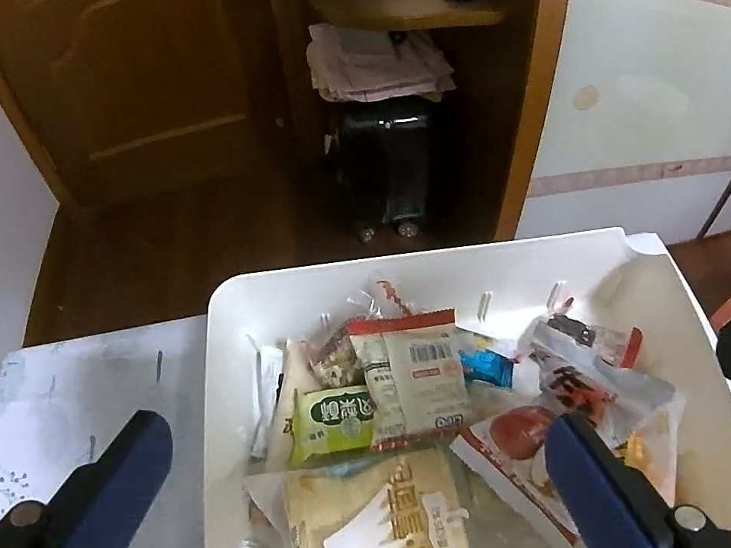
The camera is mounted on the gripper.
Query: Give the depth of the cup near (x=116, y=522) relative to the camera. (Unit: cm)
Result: Not visible
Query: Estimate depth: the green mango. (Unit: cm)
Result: Can't see any green mango
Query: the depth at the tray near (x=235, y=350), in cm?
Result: 30.4 centimetres
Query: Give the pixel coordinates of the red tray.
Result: Red tray not found
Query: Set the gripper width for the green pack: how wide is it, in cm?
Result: 5.1 centimetres
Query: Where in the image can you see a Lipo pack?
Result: (x=418, y=380)
